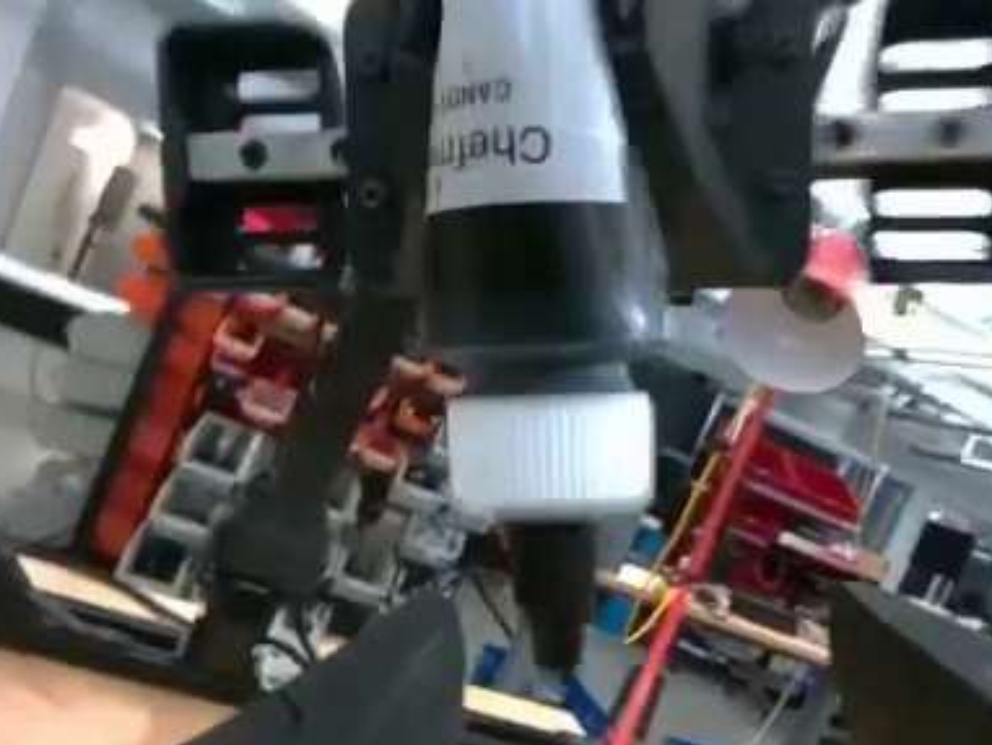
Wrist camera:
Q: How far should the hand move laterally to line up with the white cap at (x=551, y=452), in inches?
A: Best guess: 0.5 in to the left.
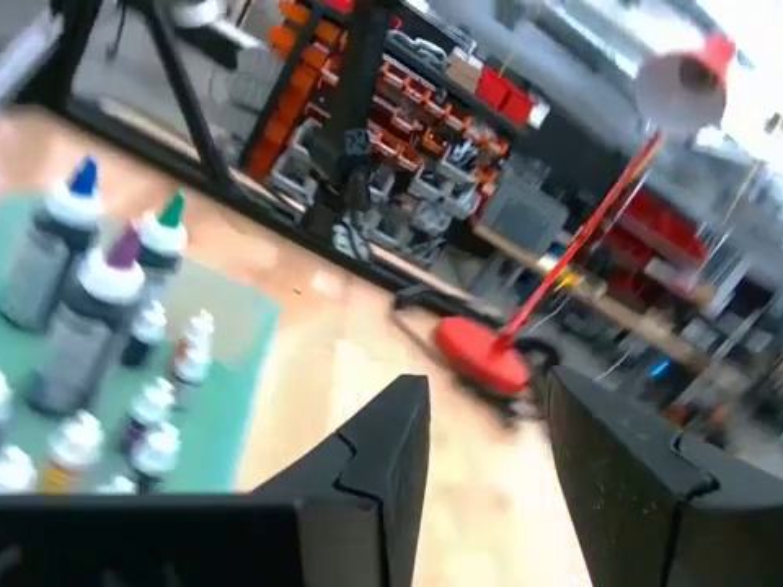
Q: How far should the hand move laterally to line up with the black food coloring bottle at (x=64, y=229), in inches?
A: Best guess: 9.4 in to the left.
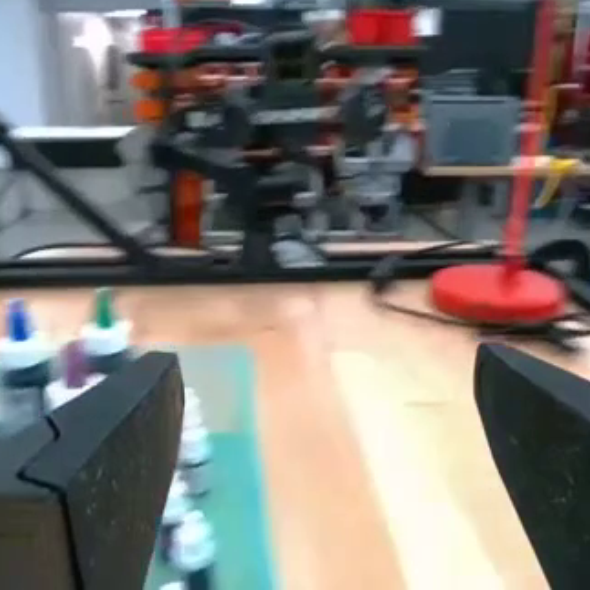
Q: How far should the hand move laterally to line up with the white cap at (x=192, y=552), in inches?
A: Best guess: 2.0 in to the left.
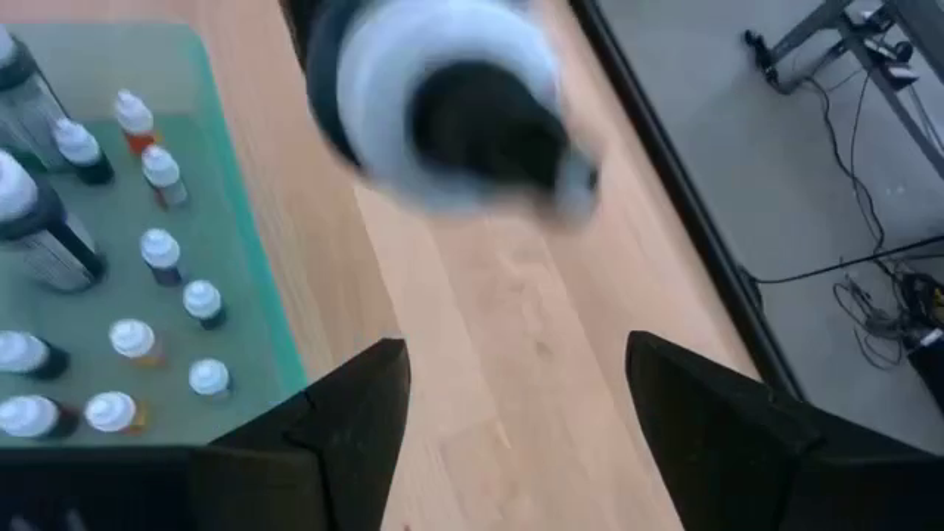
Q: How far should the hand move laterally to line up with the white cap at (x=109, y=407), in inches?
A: Best guess: 7.0 in to the left.
